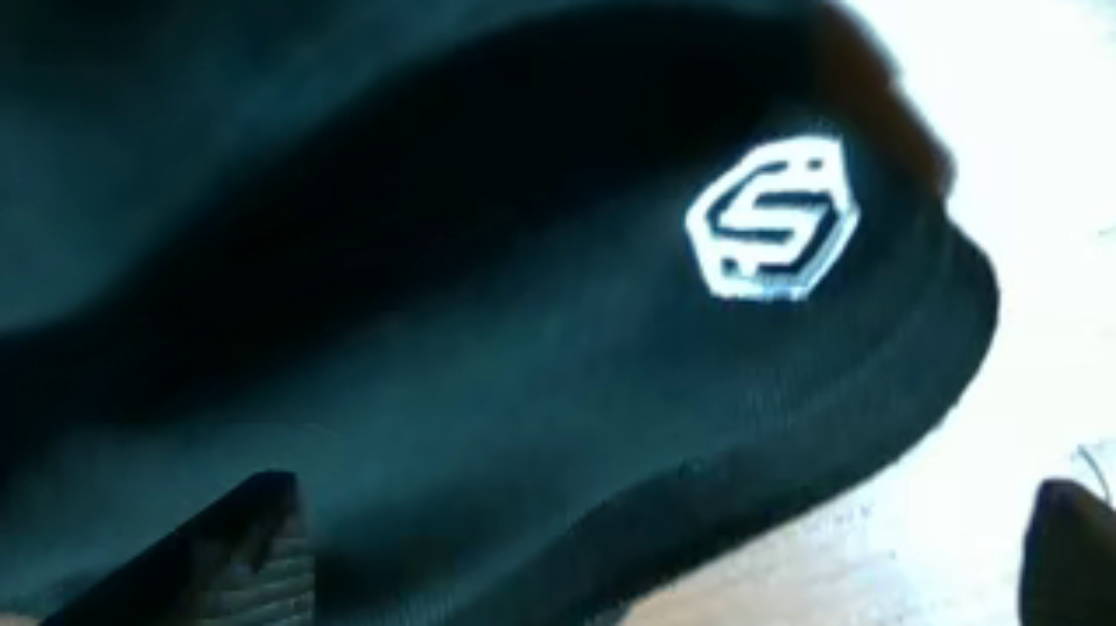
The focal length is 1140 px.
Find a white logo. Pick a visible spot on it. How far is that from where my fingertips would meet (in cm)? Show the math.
Where the fingertips would meet: at (665, 569), depth ≈ 9.5 cm
White logo: at (774, 215), depth ≈ 13.3 cm
Ahead = object depth - fingertip depth = 13.3 - 9.5 = 3.8 cm
Right of the fingertips ≈ 1.3 cm
Down from the fingertips ≈ -2.8 cm
Distance = √(ahead² + right² + down²) = √(3.8² + 1.3² + (-2.8)²) = 4.9 cm
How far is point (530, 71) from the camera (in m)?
0.128
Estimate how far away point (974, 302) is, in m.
0.149
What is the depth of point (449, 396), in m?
0.142
